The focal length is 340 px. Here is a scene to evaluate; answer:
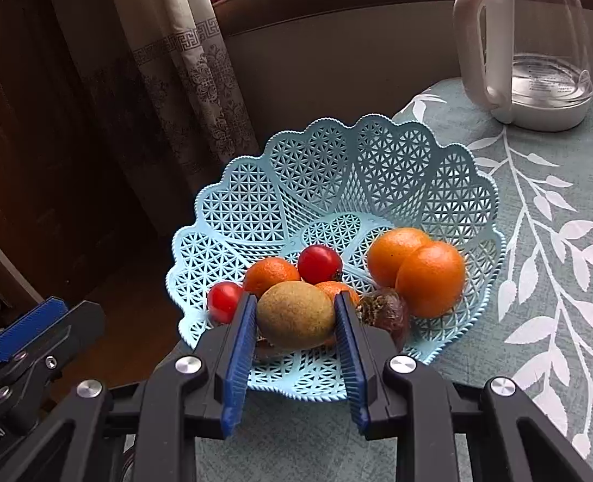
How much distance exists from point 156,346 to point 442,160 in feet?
4.20

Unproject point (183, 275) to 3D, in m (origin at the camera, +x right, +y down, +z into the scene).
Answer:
(-0.078, 0.025, 0.222)

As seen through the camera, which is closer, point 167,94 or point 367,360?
point 367,360

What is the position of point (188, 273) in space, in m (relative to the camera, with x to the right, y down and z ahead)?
(-0.076, 0.023, 0.227)

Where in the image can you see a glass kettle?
[530,42]

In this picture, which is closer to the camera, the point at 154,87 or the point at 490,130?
the point at 490,130

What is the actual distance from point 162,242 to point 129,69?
955 mm

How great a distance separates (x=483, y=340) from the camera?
173 millimetres

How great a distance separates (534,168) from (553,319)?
0.15 m

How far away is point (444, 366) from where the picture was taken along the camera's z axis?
0.567 ft

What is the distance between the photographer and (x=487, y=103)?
0.28 m

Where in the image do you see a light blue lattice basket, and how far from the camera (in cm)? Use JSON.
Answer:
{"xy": [407, 162], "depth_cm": 24.6}

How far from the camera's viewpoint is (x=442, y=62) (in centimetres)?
50.6

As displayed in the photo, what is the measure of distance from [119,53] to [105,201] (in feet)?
2.54

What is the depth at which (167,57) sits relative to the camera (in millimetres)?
824

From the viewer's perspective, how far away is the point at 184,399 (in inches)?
2.79

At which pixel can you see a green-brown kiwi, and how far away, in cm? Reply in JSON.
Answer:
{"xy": [296, 314], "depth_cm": 11.1}

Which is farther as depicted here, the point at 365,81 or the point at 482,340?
the point at 365,81

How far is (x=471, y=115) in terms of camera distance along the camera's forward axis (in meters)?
0.33

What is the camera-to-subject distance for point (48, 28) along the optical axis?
0.93 metres
